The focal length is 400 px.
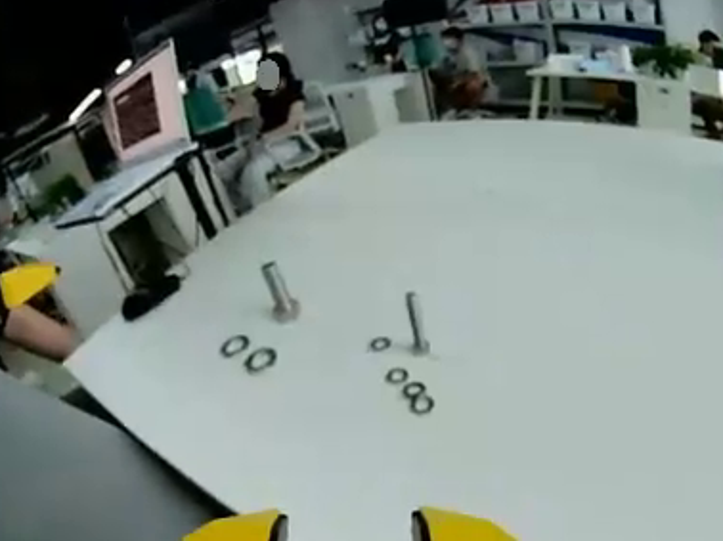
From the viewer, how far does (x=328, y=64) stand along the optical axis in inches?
217.76

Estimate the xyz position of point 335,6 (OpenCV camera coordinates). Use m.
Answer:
(-0.297, -4.164, 5.322)

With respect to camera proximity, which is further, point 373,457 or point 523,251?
point 523,251

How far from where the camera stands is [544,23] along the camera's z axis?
414.9 centimetres

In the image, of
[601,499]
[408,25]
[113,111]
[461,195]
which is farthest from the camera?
[408,25]

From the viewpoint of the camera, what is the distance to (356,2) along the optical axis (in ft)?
17.19

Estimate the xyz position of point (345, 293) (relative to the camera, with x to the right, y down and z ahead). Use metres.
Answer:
(-0.019, 0.026, 0.468)

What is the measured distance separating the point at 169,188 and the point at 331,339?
265.0 centimetres

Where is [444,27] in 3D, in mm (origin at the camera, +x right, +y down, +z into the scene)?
(1164, -3332, 4690)

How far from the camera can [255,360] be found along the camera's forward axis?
15.71 inches

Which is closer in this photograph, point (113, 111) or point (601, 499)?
point (601, 499)

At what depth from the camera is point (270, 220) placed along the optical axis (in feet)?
2.50

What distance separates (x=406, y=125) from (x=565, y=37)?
15.126 feet

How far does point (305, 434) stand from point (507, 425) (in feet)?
0.52

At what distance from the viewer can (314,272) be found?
0.53 meters

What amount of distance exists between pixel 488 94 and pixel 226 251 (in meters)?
4.92

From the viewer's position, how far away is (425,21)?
3.67 meters

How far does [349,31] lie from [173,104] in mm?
5828

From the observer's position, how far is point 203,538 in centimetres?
7.7

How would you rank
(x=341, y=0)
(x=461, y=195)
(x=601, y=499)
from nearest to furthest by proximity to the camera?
1. (x=601, y=499)
2. (x=461, y=195)
3. (x=341, y=0)

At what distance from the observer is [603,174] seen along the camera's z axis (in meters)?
0.64

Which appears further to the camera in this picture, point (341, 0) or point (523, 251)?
point (341, 0)

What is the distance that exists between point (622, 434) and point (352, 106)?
3.75 metres
